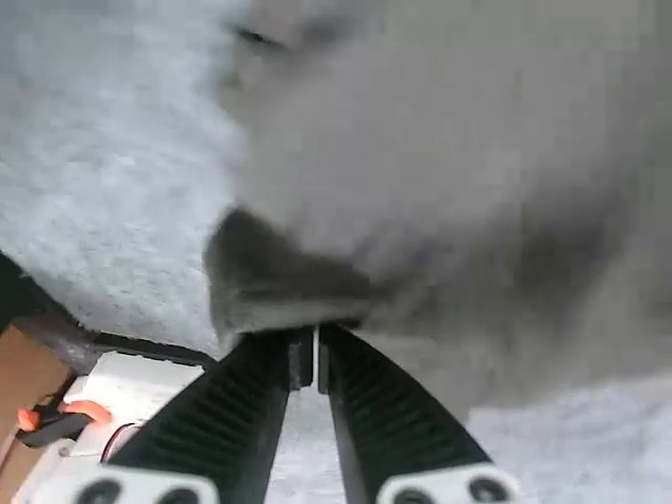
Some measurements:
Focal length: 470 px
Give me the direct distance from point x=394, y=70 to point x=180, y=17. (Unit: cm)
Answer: roughly 6 cm
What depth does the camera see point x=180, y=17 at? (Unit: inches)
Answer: It's roughly 5 in from the lens.
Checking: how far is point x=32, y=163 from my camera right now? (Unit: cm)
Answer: Maybe 17 cm.
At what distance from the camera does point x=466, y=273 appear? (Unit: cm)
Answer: It's 16 cm away.
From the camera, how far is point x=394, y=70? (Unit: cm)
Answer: Point x=394, y=70 sits about 12 cm away.
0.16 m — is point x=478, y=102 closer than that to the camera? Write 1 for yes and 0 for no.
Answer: 1
